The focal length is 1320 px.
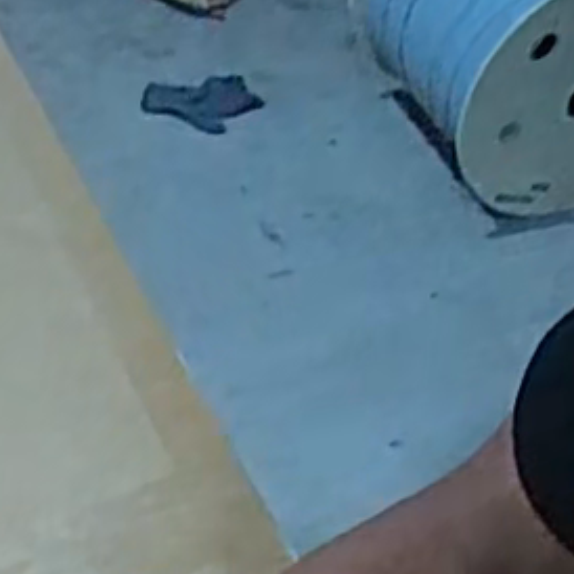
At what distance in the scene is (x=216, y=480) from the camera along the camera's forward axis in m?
0.516

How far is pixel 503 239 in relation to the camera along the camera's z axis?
5.530ft

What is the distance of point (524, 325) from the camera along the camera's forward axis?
1.609 meters

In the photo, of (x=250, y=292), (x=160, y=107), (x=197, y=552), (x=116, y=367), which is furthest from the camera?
(x=160, y=107)

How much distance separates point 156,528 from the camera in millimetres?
500

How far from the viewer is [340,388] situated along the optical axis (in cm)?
149.7

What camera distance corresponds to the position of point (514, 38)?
5.061 feet

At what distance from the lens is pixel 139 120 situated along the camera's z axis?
72.13 inches

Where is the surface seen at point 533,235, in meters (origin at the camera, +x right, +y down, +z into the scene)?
(0.311, -0.064, 1.684)

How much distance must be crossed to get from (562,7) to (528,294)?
33.8 centimetres

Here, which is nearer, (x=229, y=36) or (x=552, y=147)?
(x=552, y=147)

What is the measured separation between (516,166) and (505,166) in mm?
16

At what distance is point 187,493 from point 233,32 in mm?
1568

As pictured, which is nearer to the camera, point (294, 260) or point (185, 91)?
point (294, 260)

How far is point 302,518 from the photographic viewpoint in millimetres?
1396

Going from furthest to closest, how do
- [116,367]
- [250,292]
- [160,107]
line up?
1. [160,107]
2. [250,292]
3. [116,367]

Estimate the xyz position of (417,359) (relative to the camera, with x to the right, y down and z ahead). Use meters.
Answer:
(0.152, 0.084, 1.531)

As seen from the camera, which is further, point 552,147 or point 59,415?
point 552,147

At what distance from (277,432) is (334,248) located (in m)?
0.317

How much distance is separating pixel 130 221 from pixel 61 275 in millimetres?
1103

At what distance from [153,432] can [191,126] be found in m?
1.336

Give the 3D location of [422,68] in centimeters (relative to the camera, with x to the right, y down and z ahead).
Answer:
(17.4, -28.0, 173.7)

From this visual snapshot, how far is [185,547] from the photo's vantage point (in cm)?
49.3
